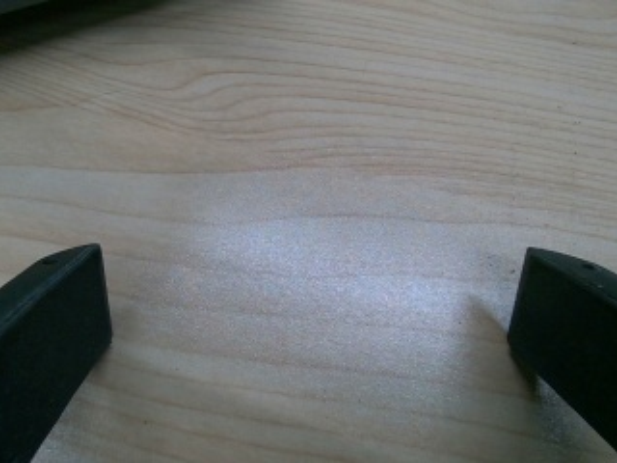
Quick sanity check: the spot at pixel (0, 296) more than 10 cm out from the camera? nope
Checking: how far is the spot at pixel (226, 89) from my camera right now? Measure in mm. 129 mm
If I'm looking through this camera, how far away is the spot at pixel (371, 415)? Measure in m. 0.091 m
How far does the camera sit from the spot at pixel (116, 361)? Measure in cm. 9.1 cm
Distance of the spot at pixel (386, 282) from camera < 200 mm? yep
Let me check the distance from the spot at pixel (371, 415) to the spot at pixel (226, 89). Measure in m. 0.100 m
